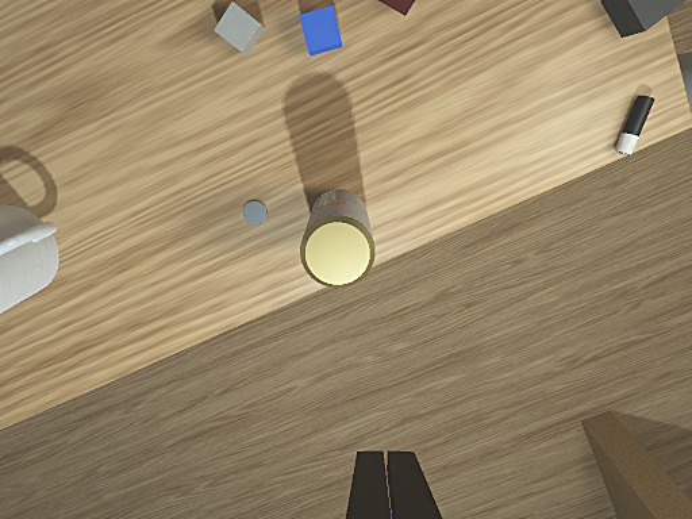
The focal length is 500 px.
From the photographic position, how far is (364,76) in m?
0.440

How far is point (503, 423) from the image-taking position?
4.959 feet

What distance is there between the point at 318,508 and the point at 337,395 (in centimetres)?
41.6

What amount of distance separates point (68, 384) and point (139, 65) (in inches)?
13.11

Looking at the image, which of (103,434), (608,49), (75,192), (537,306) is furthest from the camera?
(103,434)

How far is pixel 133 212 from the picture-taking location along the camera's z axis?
1.556ft

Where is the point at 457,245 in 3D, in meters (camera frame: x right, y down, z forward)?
(0.303, -0.039, 1.355)

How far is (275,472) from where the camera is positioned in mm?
1559

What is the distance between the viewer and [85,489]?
5.171 ft

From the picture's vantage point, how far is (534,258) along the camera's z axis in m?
1.366

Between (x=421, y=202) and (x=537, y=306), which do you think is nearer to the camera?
(x=421, y=202)

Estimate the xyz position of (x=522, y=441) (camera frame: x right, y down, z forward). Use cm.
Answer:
(54.0, 55.7, 152.9)

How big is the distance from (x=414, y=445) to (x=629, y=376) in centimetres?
66.6

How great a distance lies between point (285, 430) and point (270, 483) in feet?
0.653

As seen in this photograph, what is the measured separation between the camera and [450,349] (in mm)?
1442

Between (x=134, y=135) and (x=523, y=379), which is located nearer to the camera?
(x=134, y=135)

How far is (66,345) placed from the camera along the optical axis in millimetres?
513
